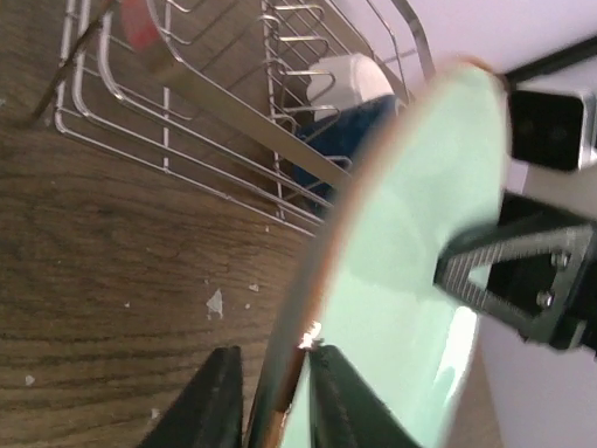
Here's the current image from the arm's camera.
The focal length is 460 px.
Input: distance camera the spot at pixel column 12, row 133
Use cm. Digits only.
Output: 20.9
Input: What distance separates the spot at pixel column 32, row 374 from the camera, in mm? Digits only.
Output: 189
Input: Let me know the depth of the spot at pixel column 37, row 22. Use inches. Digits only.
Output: 9.3
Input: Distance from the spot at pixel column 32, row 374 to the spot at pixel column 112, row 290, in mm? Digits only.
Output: 56
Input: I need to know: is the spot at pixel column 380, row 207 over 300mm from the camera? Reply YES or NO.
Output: NO
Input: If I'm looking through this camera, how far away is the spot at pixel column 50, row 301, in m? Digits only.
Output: 0.204
